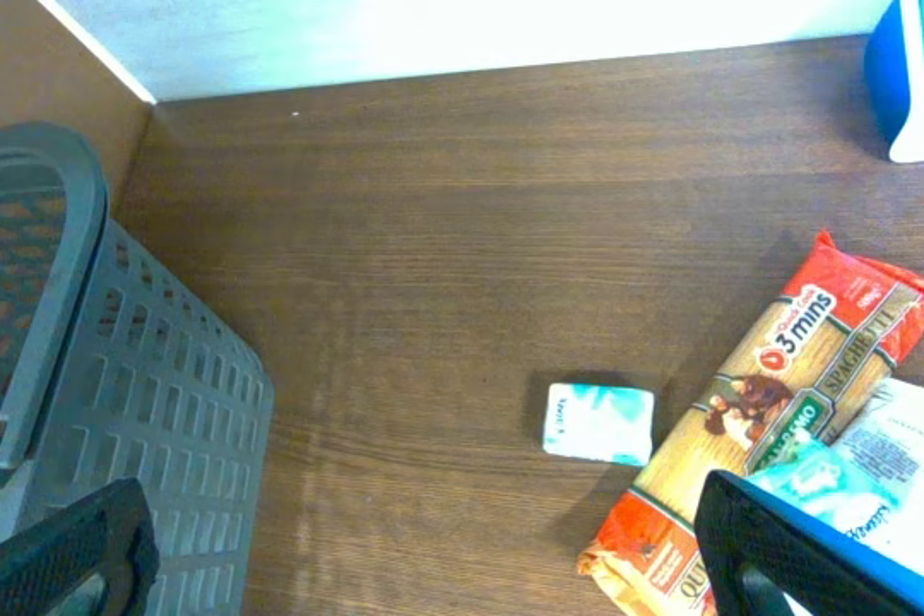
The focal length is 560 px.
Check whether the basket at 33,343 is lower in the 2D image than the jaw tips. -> No.
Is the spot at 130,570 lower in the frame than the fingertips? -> Yes.
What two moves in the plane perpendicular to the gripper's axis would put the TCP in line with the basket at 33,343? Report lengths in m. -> Left 0.165 m, down 0.042 m.
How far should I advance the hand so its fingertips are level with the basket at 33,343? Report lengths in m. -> 0.130 m.
